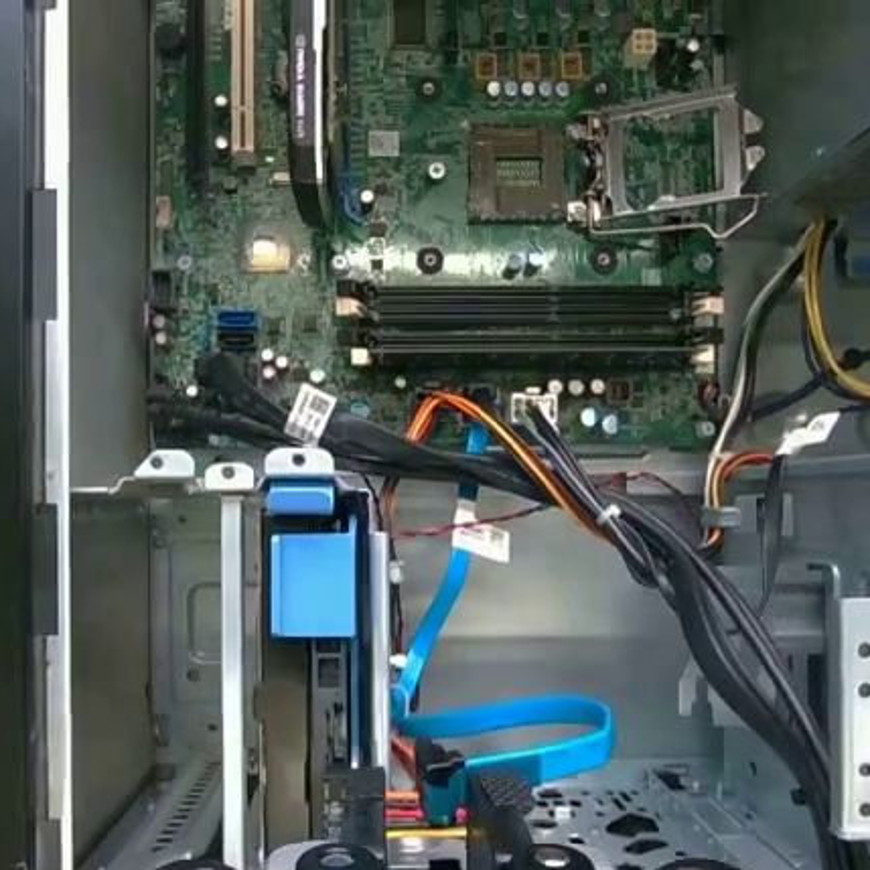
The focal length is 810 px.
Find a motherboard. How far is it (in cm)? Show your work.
Position in the image: (416, 197)
Opposite edges: (153, 215), (719, 226)
Size in the image = √((719 − 153)² + (226 − 215)²) = 566 px
Physical size ≈ 23.9 cm
Depth = focal length × physical size / size in the image = 810 × 23.9 / 566 = 34.2 cm
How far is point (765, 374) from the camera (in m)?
0.353
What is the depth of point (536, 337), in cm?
33.7
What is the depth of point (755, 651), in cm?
25.4
